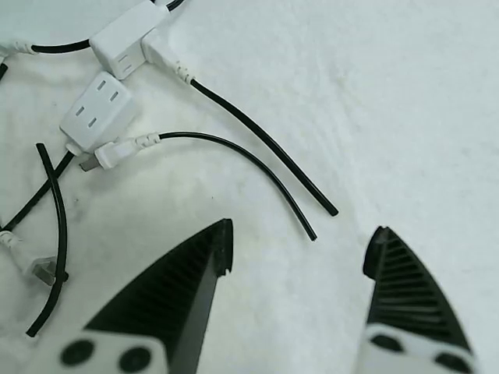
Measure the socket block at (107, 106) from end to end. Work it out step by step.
Actual span ≈ 4.8 cm
Edges: (77, 145), (124, 86)
Apparent span = √((124 − 77)² + (145 − 86)²) = 75 px
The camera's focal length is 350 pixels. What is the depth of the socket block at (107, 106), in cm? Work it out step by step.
Depth = focal length × actual span ÷ apparent span = 350 × 4.8 ÷ 75 = 22.4 cm
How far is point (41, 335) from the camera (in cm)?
22.4
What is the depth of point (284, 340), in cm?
21.2
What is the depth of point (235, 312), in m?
0.216
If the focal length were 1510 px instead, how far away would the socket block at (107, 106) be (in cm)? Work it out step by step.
Depth = focal length × actual span ÷ apparent span = 1510 × 4.8 ÷ 75 = 96.6 cm
